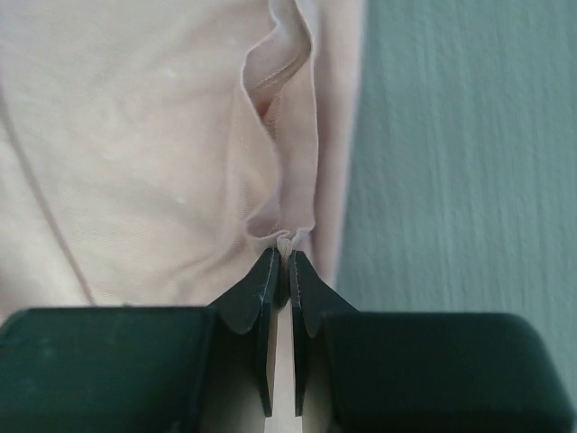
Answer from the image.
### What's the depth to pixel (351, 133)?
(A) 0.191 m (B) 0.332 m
(A) 0.191 m

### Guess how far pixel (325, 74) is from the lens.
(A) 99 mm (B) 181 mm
(B) 181 mm

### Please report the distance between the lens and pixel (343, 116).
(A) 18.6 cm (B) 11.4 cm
(A) 18.6 cm

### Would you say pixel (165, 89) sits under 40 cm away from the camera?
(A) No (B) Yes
(B) Yes

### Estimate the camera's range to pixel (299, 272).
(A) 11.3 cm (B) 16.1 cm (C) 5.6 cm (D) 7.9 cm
(A) 11.3 cm

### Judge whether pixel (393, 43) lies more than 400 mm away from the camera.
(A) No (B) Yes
(A) No

